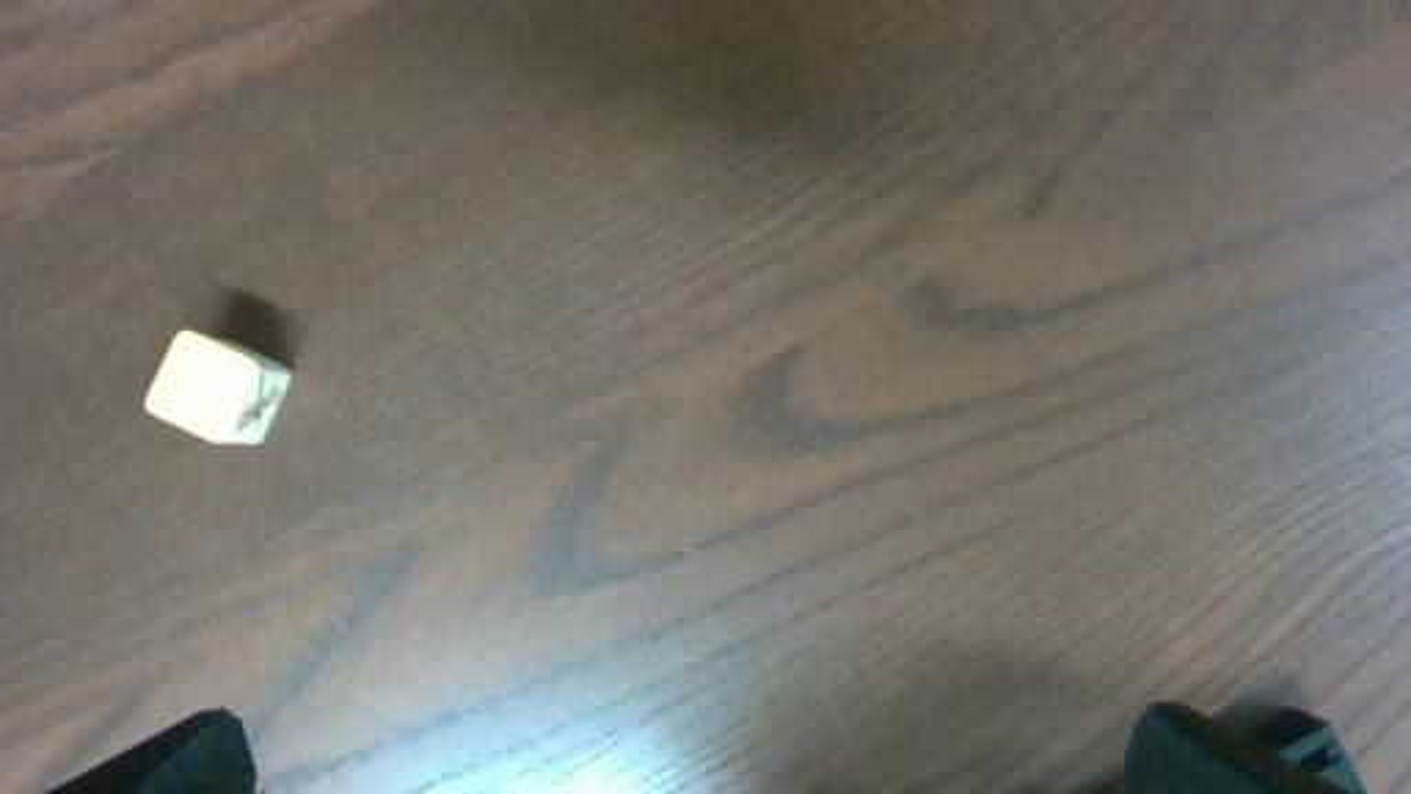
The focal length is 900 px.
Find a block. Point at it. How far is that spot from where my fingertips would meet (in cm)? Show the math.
Where the fingertips would meet: pixel (673, 777), depth ~ 9.5 cm
Block: pixel (221, 384), depth ~ 29.7 cm
Ahead = object depth - fingertip depth = 29.7 - 9.5 = 20.2 cm
Right of the fingertips ~ -15.1 cm
Down from the fingertips ~ -5.6 cm
Distance = sqrt(ahead**2 + right**2 + down**2) = sqrt(20.2**2 + (-15.1)**2 + (-5.6)**2) = 25.8 cm
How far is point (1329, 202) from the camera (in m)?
0.337
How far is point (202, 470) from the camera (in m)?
0.327
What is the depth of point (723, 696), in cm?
33.0
